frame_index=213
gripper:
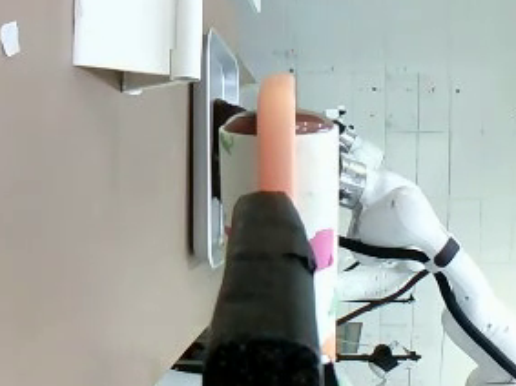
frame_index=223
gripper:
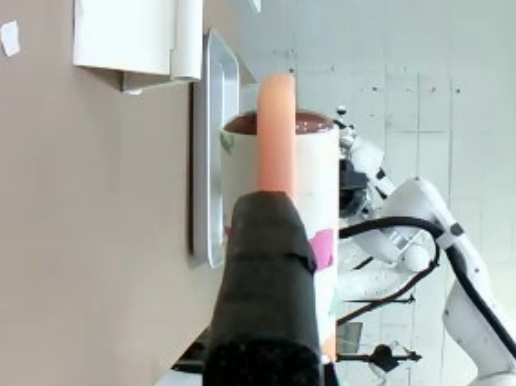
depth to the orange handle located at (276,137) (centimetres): 17
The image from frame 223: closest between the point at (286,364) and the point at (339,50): point at (286,364)
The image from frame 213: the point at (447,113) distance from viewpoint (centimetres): 402
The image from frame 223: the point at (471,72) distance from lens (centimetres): 399
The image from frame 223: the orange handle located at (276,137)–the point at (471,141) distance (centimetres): 404
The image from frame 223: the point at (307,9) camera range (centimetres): 424
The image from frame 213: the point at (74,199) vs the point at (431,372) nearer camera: point at (74,199)
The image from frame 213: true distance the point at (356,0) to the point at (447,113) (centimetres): 94
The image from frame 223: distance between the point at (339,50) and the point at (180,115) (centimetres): 347
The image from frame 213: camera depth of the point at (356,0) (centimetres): 417
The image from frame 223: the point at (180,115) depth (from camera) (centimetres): 87
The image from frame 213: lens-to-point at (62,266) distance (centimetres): 49
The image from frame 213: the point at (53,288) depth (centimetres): 47
